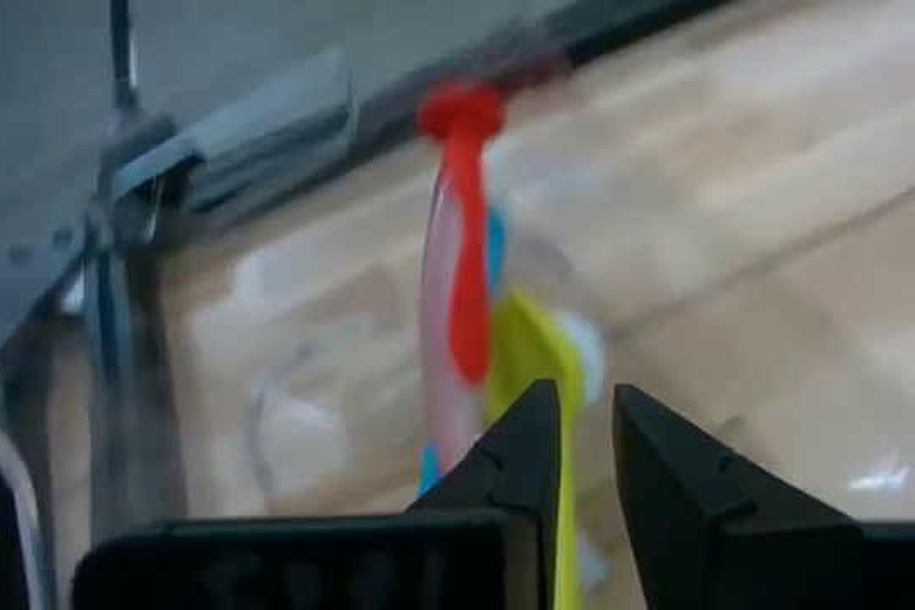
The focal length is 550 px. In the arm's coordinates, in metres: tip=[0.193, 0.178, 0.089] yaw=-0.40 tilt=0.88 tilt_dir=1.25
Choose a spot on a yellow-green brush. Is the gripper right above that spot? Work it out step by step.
Yellow-green brush: pixel (532, 348)
Where the gripper would land: (593, 485)
Offset right in the picture: about -0.015 m
Offset up in the picture: about 0.028 m
Picture right, in the arm's axes = (cos(yaw), sin(yaw)) = (cos(-0.40), sin(-0.40)) = (0.921, -0.389)
Picture up, in the arm's axes = (-sin(yaw), cos(yaw)) = (0.389, 0.921)
Move = offset right * picture right + offset up * picture up = -0.015 * (0.921, -0.389) + 0.028 * (0.389, 0.921) = (-0.003, 0.032) m
Target = tip + move = (0.193, 0.178) + (-0.003, 0.032) = (0.190, 0.210) m
Length of the move = sqrt((-0.003)^2 + 0.032^2) = 0.032 m
Lined up (within 0.02 m)? 0.032 >= 0.02, so no
